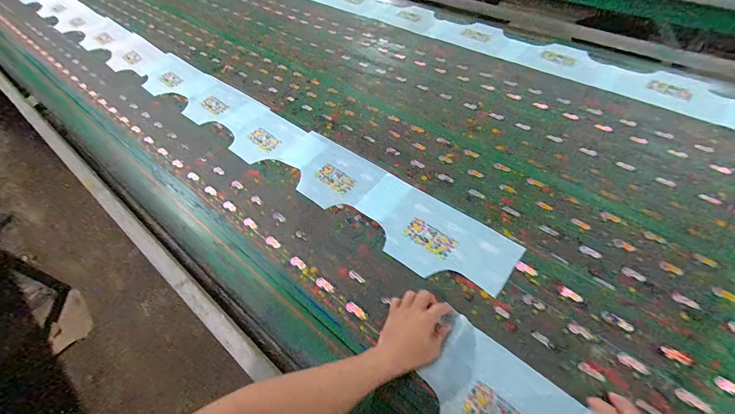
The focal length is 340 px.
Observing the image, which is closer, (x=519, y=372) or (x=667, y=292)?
(x=519, y=372)

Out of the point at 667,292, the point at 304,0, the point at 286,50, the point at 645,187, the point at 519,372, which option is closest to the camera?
the point at 519,372

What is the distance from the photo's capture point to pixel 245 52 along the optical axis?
1.184 metres

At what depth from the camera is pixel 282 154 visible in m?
0.849

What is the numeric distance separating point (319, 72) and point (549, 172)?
75.6 cm

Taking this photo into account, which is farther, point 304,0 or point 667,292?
point 304,0

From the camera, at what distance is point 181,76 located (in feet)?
3.724

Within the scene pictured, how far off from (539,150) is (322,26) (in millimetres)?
929

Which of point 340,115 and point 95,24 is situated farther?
point 95,24

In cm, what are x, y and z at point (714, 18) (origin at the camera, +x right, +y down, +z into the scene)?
(129.4, -70.4, 128.2)

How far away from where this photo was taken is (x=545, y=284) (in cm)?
60.4

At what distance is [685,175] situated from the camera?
2.383 feet

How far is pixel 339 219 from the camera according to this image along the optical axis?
722mm

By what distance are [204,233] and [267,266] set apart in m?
0.180

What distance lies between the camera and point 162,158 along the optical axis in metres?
0.891

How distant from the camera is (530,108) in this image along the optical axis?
88.8 cm

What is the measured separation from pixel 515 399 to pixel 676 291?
0.342m

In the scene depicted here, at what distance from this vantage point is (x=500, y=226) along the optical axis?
2.236 feet

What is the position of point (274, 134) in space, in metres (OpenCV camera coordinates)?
(-0.249, -0.193, 0.900)

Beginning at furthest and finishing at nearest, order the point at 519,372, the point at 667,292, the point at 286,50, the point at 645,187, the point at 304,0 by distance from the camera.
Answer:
1. the point at 304,0
2. the point at 286,50
3. the point at 645,187
4. the point at 667,292
5. the point at 519,372

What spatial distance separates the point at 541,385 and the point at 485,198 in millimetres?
356

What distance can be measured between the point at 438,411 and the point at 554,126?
70.0 cm

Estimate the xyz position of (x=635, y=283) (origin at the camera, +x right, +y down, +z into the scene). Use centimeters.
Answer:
(46.3, 13.2, 59.7)
